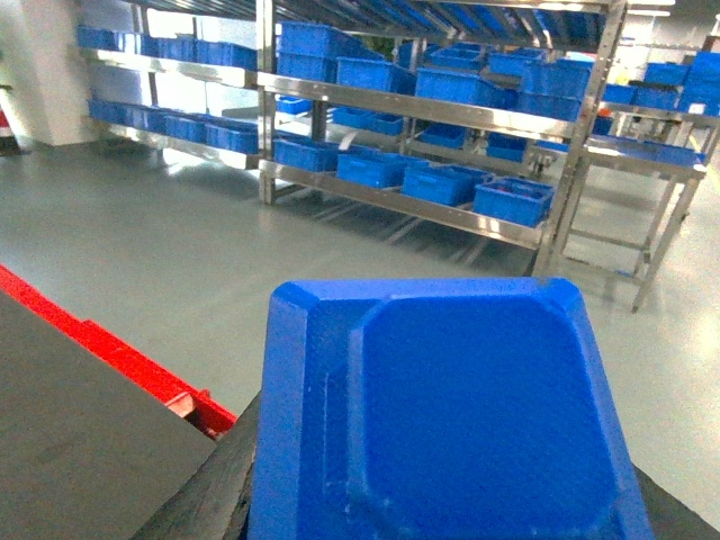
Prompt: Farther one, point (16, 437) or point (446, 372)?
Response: point (16, 437)

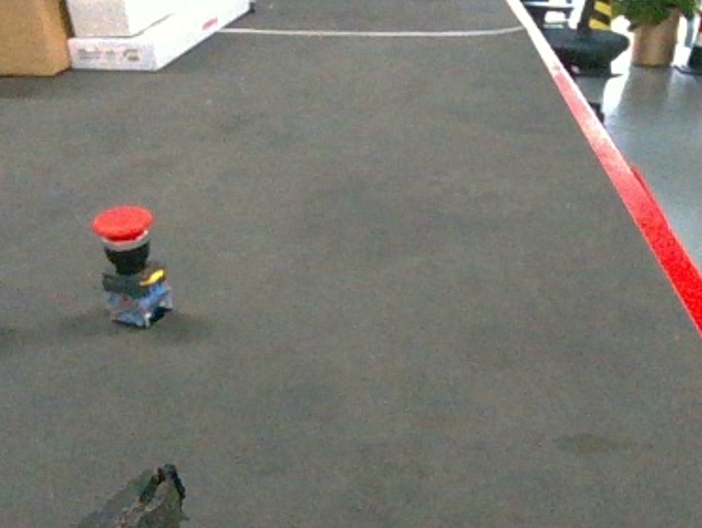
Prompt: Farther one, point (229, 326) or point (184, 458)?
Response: point (229, 326)

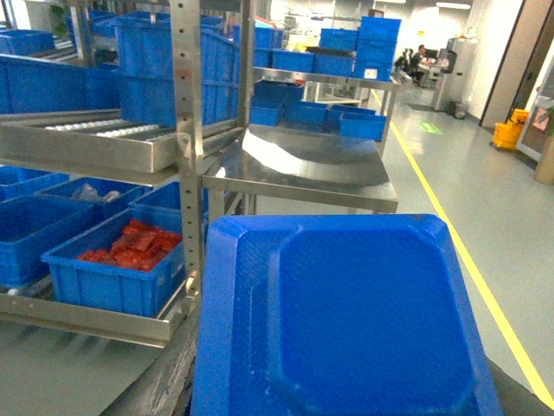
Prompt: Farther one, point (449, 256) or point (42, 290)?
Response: point (42, 290)

